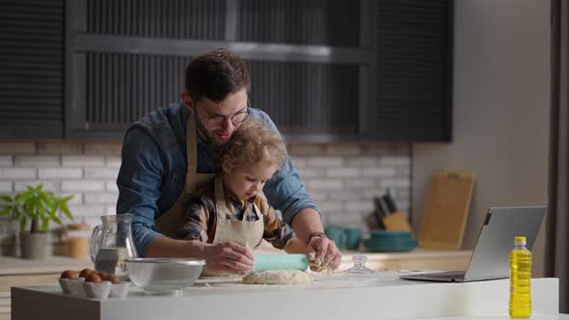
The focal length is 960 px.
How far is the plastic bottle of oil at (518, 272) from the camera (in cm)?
288.7
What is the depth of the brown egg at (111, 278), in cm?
241.4
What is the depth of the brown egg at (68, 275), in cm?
252.5
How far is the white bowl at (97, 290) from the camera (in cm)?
236.3
